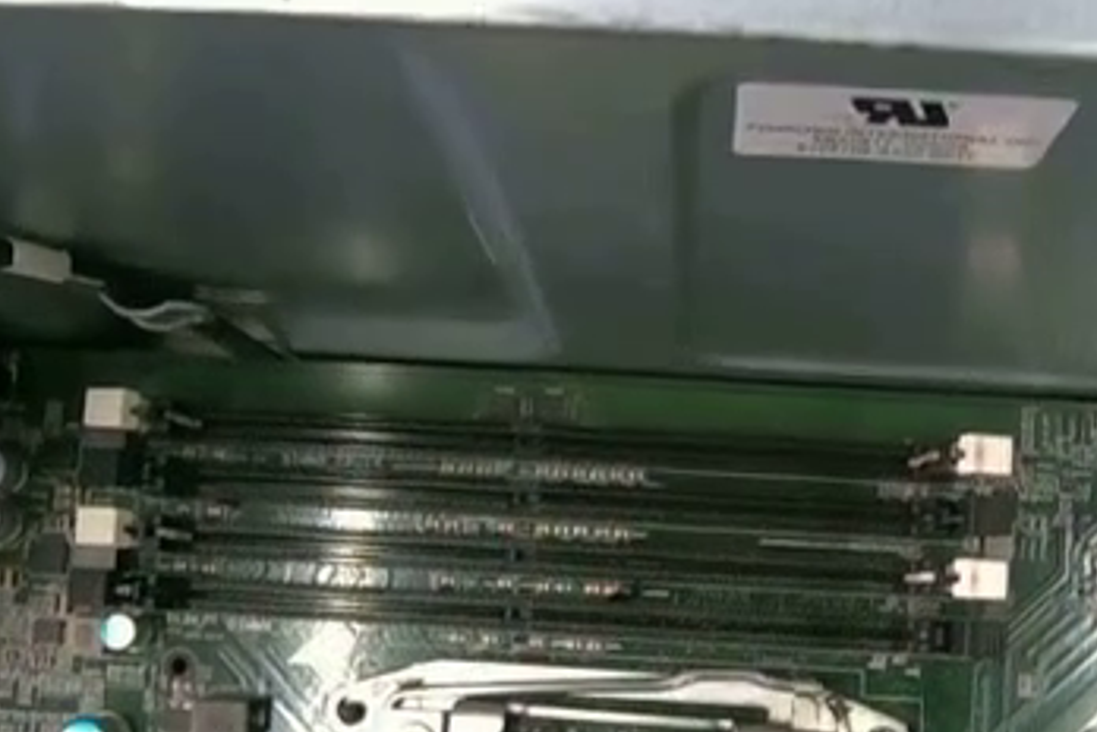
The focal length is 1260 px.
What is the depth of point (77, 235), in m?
0.178
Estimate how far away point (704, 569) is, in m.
0.221
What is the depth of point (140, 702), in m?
0.223
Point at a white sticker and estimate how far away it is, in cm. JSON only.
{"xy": [881, 124], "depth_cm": 11.6}
